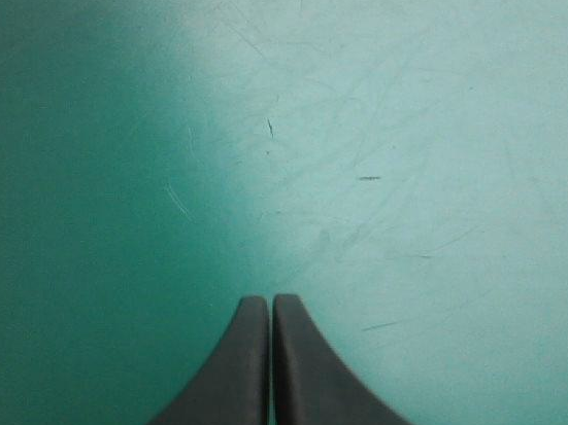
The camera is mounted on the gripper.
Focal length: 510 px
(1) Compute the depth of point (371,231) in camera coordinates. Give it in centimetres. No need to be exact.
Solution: Point (371,231) sits about 21 cm away.
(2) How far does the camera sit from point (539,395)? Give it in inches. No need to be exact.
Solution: Looks like 8 in.
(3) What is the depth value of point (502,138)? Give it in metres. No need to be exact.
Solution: I'd estimate 0.22 m.
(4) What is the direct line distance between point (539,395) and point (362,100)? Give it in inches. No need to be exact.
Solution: I'd say 5 in.
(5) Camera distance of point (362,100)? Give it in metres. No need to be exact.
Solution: Point (362,100) sits about 0.23 m away.
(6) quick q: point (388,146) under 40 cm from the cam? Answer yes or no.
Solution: yes
